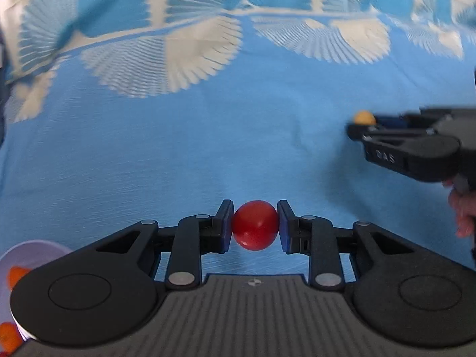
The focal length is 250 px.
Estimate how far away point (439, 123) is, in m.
0.175
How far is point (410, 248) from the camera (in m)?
0.070
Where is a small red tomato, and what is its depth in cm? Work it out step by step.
Pixel: (255, 228)
Endpoints: (255, 200), (255, 251)
Span in the image = 251 − 200 = 51 px
Physical span ≈ 2.8 cm
Distance = focal length × physical span ÷ span in the image = 250 × 2.8 ÷ 51 = 13.7 cm
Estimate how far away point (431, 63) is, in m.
0.352
